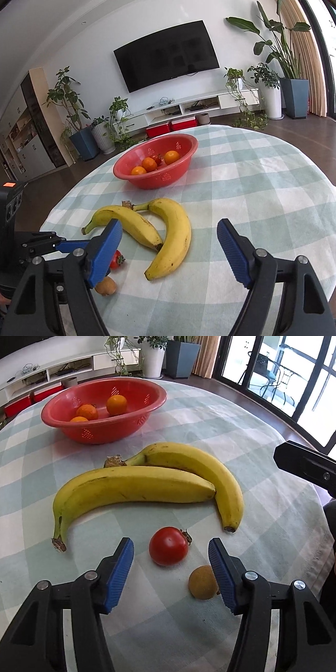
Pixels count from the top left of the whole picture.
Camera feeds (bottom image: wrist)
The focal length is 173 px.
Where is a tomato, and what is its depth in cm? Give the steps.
Position in the image: (168, 546)
Endpoints: (162, 566), (175, 527)
Size in pixels = √((175 − 162)² + (566 − 527)²) = 41 px
Real size ≈ 3.3 cm
Depth = focal length × real size / size in pixels = 173 × 3.3 / 41 = 13.9 cm
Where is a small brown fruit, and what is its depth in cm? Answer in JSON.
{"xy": [203, 582], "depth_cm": 11.9}
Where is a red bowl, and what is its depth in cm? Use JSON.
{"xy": [103, 431], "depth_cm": 19.0}
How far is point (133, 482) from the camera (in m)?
0.16
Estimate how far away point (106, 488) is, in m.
0.15
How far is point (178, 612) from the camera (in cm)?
11.9
